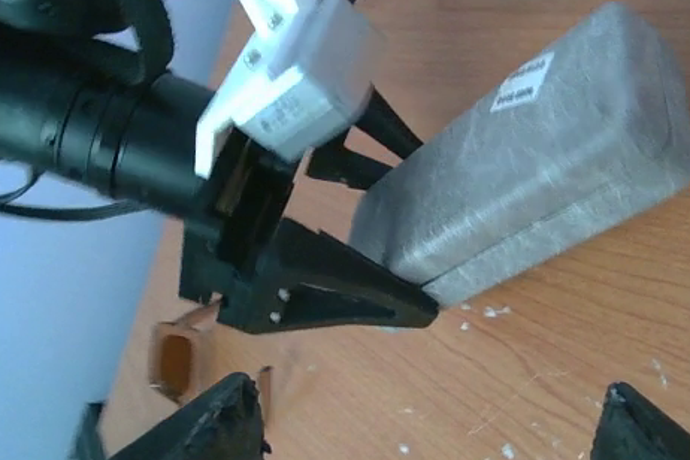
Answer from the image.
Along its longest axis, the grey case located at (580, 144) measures 0.125 m.
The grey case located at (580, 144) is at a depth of 0.178 m.
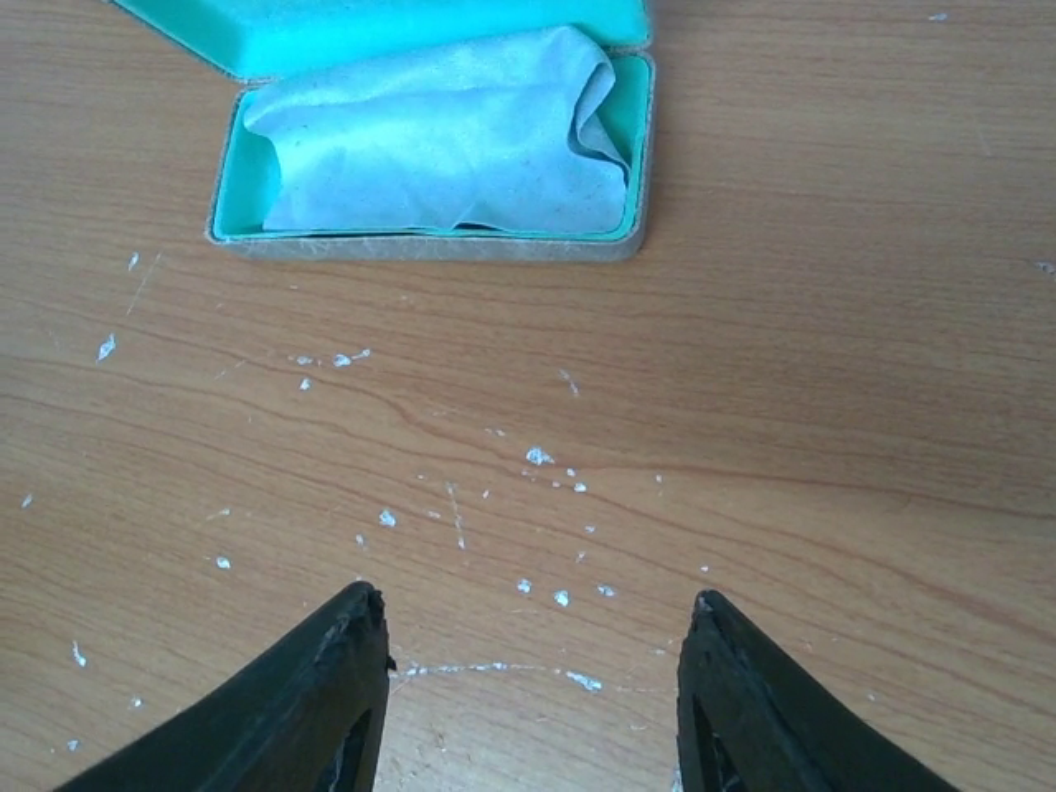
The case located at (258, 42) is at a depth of 0.228 m.
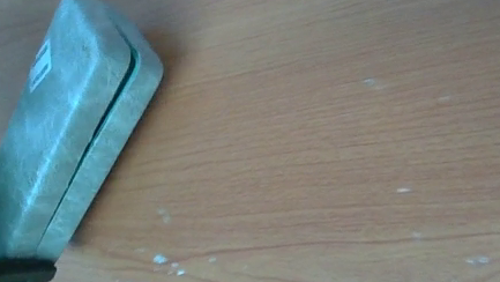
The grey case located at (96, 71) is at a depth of 0.220 m.
